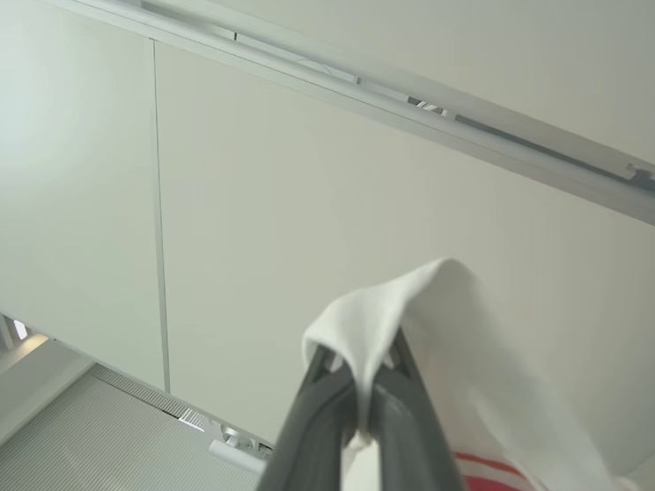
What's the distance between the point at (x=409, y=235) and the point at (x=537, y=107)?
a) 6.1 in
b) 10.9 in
b)
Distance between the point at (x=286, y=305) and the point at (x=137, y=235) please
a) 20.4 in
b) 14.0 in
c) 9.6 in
b)
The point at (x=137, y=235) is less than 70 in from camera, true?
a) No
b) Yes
b)
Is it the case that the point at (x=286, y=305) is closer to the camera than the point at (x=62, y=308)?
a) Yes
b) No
a)
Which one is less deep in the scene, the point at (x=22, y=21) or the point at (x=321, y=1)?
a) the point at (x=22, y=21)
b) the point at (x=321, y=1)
b)
